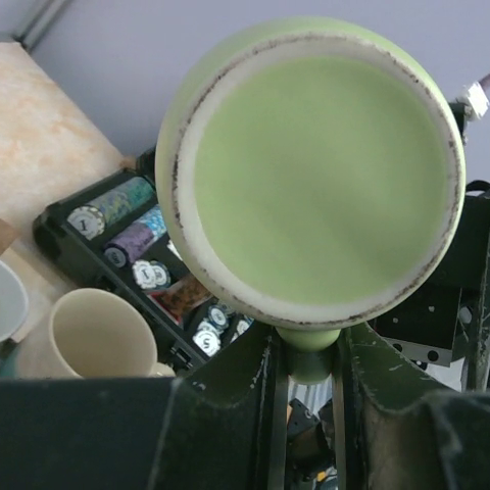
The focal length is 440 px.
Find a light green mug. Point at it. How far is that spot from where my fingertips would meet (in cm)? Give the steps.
Where the fingertips would meet: pixel (310, 302), depth ≈ 14.9 cm
Light green mug: pixel (310, 160), depth ≈ 8.3 cm
Forward = object depth - fingertip depth = 8.3 - 14.9 = -6.6 cm
Right of the fingertips ≈ 0.0 cm
Down from the fingertips ≈ -3.5 cm
Total distance = √(forward² + right² + down²) = √((-6.6)² + 0.0² + (-3.5)²) = 7.5 cm
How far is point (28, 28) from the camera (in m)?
0.739
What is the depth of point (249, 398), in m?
0.072
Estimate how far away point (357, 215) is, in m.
0.086
